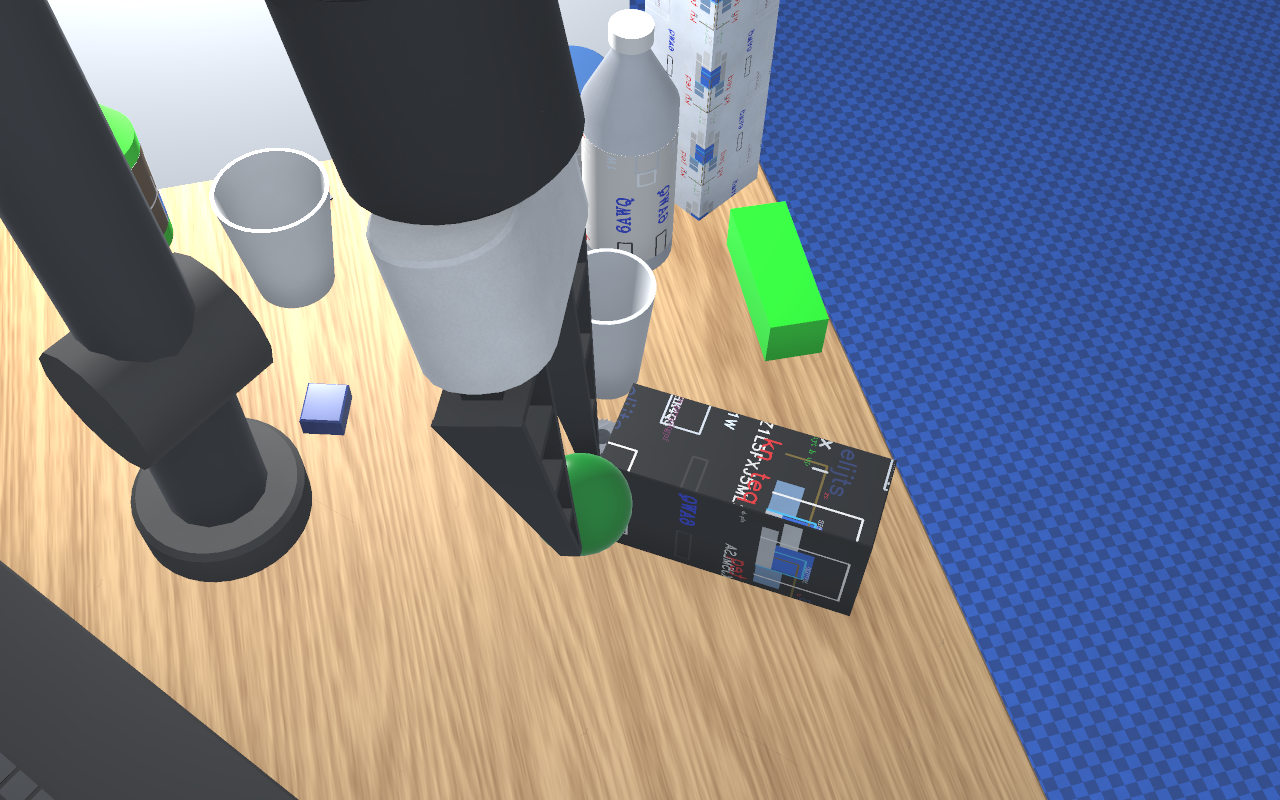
What's the distance to the cup at 273,202 from the camera position? In centimetres, please. Digits only. Answer: 97.5
Depth order question: does the surface at 637,512 come after the surface at 758,172 going away from the camera? Yes or no? Answer: No
Pick the farther one: the surface at 758,261 or the surface at 1102,209. Answer: surface at 1102,209
Could you estimate how far the block at 325,409 is from the camera? In centimetres, please. Digits only. Answer: 90.9
If I'm looking through this camera, how far away is the bottle at 630,144? In centimetres, please. Digits only. Answer: 89.6
What depth would a depth sensor at the camera report for the surface at 260,152? In centimetres, please. Digits only. Answer: 94.2
Which one is farther, camera-wise: the surface at 1066,611 or the surface at 812,539? Answer: surface at 1066,611
